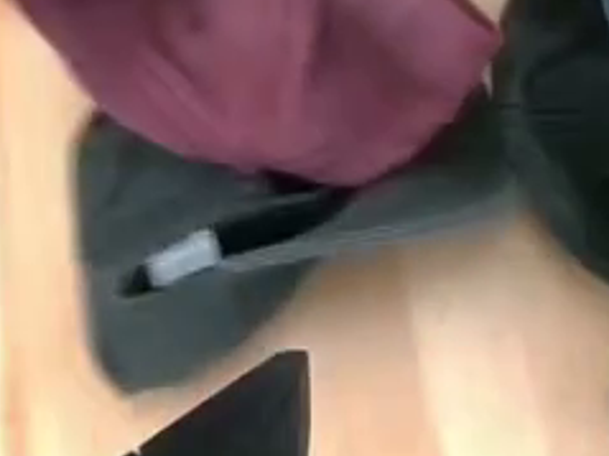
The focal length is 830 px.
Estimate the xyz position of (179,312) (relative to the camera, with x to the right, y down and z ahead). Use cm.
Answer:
(-5.3, 3.7, 36.2)

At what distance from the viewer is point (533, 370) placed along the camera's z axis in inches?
14.59

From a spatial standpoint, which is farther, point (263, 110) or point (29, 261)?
point (29, 261)

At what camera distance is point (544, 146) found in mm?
383

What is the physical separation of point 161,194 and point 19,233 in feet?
0.30

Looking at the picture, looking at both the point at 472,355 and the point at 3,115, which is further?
the point at 3,115

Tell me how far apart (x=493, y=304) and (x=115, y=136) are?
0.637ft

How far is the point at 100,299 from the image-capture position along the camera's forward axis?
0.38 meters

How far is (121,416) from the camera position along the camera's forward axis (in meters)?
0.39

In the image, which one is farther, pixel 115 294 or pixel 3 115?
pixel 3 115

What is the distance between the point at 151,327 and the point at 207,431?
295 mm

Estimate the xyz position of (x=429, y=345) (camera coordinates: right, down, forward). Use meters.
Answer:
(0.059, 0.055, 0.381)

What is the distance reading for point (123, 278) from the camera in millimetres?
366

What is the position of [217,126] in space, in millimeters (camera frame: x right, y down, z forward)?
(-36, -43, 353)

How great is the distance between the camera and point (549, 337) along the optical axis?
0.37 metres

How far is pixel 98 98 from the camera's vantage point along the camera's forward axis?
0.35 metres

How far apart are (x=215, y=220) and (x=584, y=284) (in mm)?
175

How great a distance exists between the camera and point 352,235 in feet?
1.15

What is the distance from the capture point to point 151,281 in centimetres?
34.7

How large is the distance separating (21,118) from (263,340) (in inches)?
6.93
